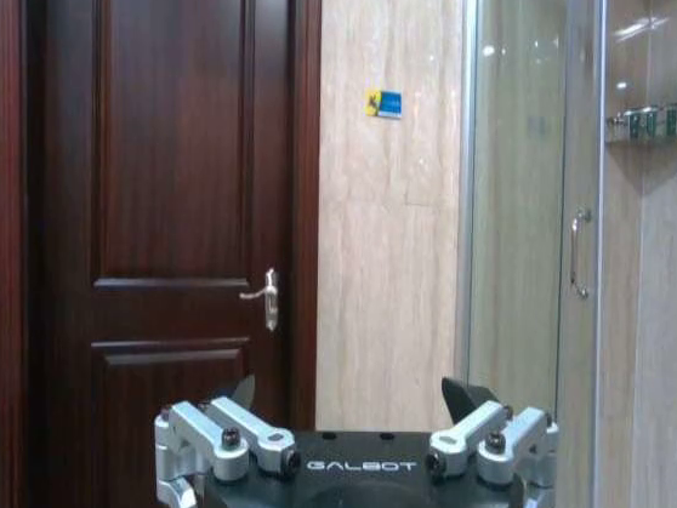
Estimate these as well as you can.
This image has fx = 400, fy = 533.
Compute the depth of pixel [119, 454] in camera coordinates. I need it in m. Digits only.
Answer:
1.115
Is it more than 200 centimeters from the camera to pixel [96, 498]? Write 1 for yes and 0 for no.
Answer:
0
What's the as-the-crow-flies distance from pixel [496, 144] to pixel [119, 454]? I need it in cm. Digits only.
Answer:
138.6
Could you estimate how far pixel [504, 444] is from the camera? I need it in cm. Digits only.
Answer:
12.7
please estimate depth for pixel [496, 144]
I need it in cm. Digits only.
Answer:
133.9
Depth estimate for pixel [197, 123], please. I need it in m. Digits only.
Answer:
1.186
